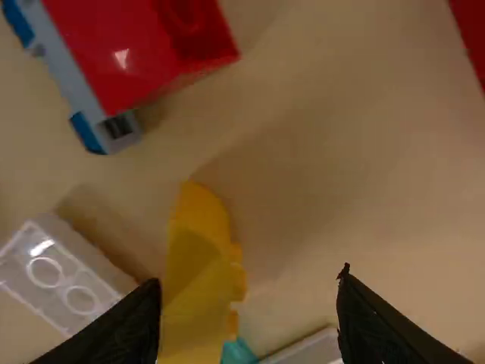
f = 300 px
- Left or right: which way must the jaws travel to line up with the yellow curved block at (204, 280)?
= left
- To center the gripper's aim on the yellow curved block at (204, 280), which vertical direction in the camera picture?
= up
